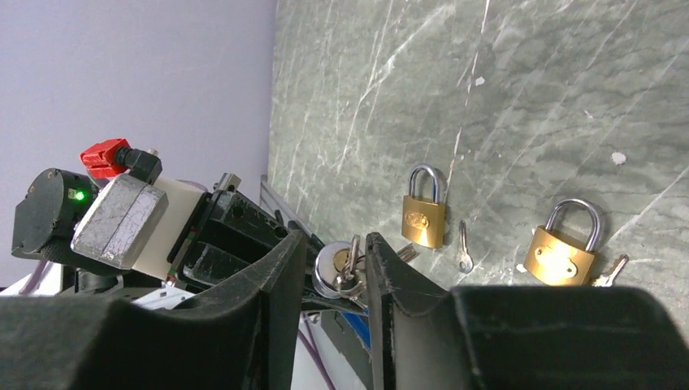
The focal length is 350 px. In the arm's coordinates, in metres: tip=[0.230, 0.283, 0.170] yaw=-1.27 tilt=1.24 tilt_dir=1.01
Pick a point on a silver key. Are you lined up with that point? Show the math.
Silver key: at (465, 259)
Going straight down, the gripper lands at: (557, 215)
Gap right in the image ≈ -0.078 m
Gap up in the image ≈ -0.046 m
Image right, in the arm's axes = (cos(yaw), sin(yaw)) = (cos(-1.27), sin(-1.27)) = (0.296, -0.955)
Image up, in the arm's axes = (-sin(yaw), cos(yaw)) = (0.955, 0.296)
Move = gap right * image right + gap up * image up = -0.078 * (0.296, -0.955) + (-0.046) * (0.955, 0.296) = (-0.067, 0.061) m
Target = tip + move = (0.230, 0.283) + (-0.067, 0.061) = (0.163, 0.344) m
Distance to move = sqrt((-0.067)^2 + 0.061^2) = 0.091 m
Lined up (within 0.02 m)? 0.091 >= 0.02, so no
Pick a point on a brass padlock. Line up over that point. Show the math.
Brass padlock: at (558, 262)
Going straight down, the gripper lands at: (557, 215)
Gap right in the image ≈ 0.007 m
Gap up in the image ≈ -0.027 m
Image right, in the arm's axes = (cos(yaw), sin(yaw)) = (cos(-1.27), sin(-1.27)) = (0.296, -0.955)
Image up, in the arm's axes = (-sin(yaw), cos(yaw)) = (0.955, 0.296)
Move = gap right * image right + gap up * image up = 0.007 * (0.296, -0.955) + (-0.027) * (0.955, 0.296) = (-0.024, -0.015) m
Target = tip + move = (0.230, 0.283) + (-0.024, -0.015) = (0.206, 0.268) m
Distance to move = sqrt((-0.024)^2 + (-0.015)^2) = 0.028 m
Lined up before moving (within 0.02 m)? 0.028 >= 0.02, so no
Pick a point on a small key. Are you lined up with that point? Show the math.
Small key: at (621, 263)
Going straight down, the gripper lands at: (557, 215)
Gap right in the image ≈ 0.035 m
Gap up in the image ≈ -0.023 m
Image right, in the arm's axes = (cos(yaw), sin(yaw)) = (cos(-1.27), sin(-1.27)) = (0.296, -0.955)
Image up, in the arm's axes = (-sin(yaw), cos(yaw)) = (0.955, 0.296)
Move = gap right * image right + gap up * image up = 0.035 * (0.296, -0.955) + (-0.023) * (0.955, 0.296) = (-0.012, -0.040) m
Target = tip + move = (0.230, 0.283) + (-0.012, -0.040) = (0.218, 0.243) m
Distance to move = sqrt((-0.012)^2 + (-0.040)^2) = 0.042 m
Lined up (within 0.02 m)? 0.042 >= 0.02, so no
